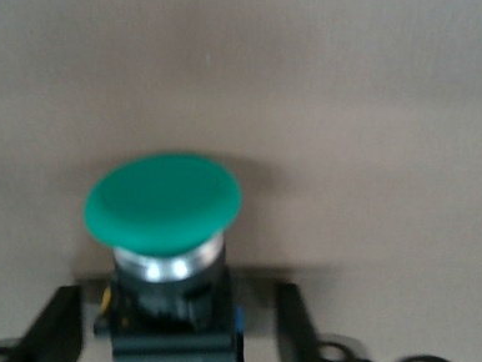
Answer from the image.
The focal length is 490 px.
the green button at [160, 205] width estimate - 0.037m
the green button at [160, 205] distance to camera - 0.114m
